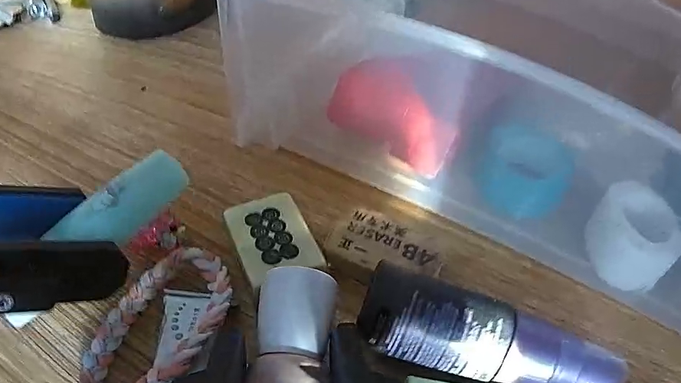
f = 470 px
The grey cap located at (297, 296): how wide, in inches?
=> Approx. 0.7 inches
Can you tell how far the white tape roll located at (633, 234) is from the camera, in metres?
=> Approx. 0.123 metres
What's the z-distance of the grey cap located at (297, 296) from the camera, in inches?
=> Approx. 4.6 inches
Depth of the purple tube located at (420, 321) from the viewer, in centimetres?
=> Approx. 11.8 centimetres
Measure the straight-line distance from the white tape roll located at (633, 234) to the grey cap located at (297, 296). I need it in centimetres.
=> Approx. 11.1 centimetres
